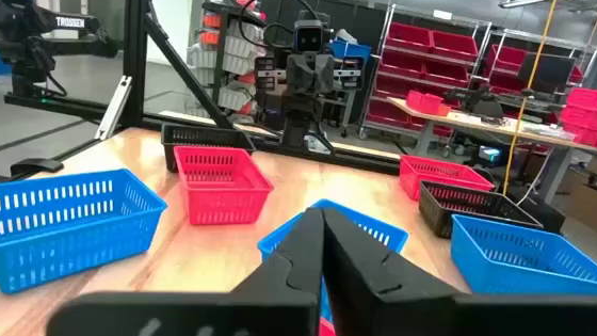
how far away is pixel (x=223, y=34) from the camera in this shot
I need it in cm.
Approx. 248.5 cm.
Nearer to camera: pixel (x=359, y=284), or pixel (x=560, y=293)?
Pixel (x=359, y=284).
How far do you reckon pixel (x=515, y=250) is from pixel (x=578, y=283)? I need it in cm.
Approx. 10.9 cm.
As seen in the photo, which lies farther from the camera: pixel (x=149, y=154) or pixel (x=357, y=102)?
Pixel (x=357, y=102).
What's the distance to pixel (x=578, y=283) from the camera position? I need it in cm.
Approx. 37.1 cm.
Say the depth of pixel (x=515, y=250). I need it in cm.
Approx. 48.0 cm.
